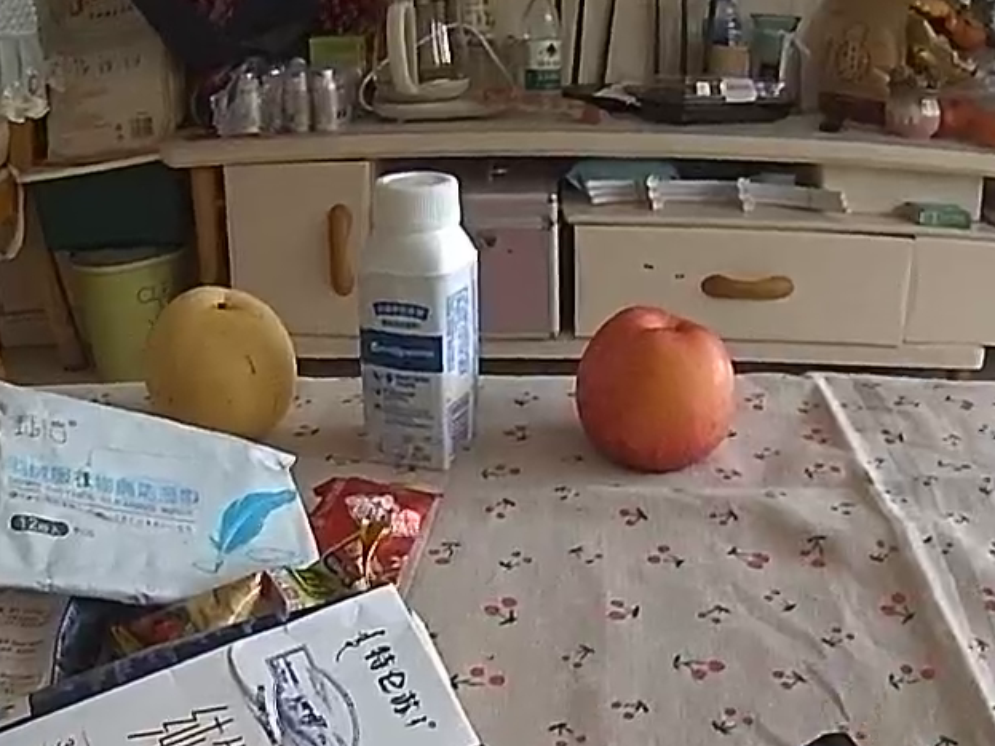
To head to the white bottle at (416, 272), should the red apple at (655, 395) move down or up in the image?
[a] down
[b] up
b
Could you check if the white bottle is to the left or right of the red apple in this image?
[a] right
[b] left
b
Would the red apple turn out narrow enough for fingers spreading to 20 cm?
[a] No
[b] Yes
b
